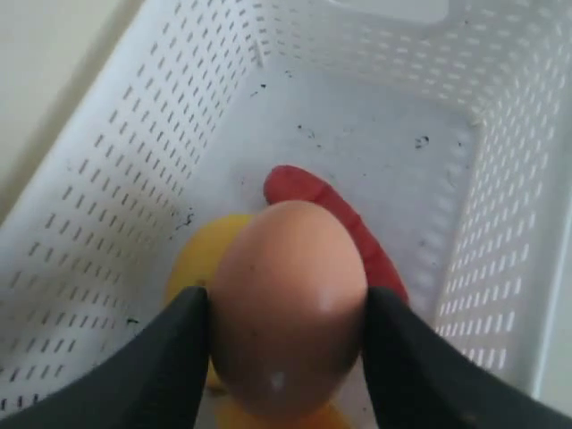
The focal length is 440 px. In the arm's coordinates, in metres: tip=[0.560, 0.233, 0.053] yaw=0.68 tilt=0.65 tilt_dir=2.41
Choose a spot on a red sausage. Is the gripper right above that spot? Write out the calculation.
Red sausage: pixel (289, 182)
Spot straight below the gripper: (289, 320)
Offset right in the image ≈ -0.006 m
Offset up in the image ≈ 0.060 m
Image right, in the arm's axes = (cos(yaw), sin(yaw)) = (cos(0.68), sin(0.68)) = (0.778, 0.629)
Image up, in the arm's axes = (-sin(yaw), cos(yaw)) = (-0.629, 0.778)
Move = offset right × image right + offset up × image up = -0.006 × (0.778, 0.629) + 0.060 × (-0.629, 0.778) = (-0.042, 0.043) m
Goal = tip + move = (0.560, 0.233) + (-0.042, 0.043) = (0.518, 0.276) m
Length of the move = √((-0.042)² + 0.043²) = 0.060 m
Lined up (within 0.02 m)? 0.060 ≥ 0.02, so no
